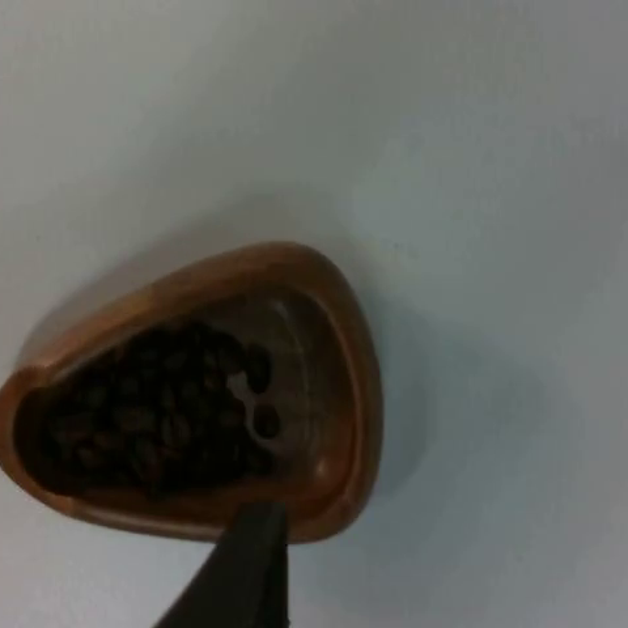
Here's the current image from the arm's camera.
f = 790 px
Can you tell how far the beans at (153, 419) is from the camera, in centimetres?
Looks like 20.3 cm.
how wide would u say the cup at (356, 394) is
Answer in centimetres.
Probably around 9.3 cm.
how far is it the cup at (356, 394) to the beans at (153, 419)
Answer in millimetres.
~52 mm
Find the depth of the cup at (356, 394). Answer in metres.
0.202 m.
